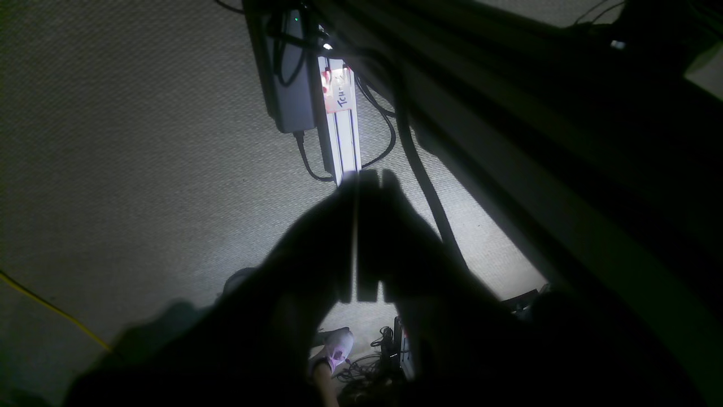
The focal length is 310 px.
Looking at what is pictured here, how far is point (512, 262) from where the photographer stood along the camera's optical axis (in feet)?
4.173

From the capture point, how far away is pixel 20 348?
2.689 ft

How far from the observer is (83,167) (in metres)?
0.570

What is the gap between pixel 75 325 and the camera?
0.819 metres

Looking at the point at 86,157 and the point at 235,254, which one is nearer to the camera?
the point at 86,157

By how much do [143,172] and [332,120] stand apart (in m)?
0.394

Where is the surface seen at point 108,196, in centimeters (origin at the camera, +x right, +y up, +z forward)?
(-52.8, 2.1, 61.9)

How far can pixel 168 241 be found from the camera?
2.387ft

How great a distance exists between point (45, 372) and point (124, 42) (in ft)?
3.495

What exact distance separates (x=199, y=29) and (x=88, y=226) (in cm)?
48.9

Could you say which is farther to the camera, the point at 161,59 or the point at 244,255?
the point at 244,255

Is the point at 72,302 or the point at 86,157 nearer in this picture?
the point at 86,157

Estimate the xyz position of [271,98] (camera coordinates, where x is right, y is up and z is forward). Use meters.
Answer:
(-0.165, 0.186, 0.525)

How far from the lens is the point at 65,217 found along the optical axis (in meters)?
0.621

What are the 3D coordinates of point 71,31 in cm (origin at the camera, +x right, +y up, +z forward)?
(-44.2, 26.1, 44.8)

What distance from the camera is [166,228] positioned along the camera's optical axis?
0.704 meters

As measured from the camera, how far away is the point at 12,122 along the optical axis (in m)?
0.495

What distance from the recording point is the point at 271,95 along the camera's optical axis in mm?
521

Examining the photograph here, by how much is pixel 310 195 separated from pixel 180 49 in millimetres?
382

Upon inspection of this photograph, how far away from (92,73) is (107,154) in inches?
5.84

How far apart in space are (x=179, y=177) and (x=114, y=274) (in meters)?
0.347
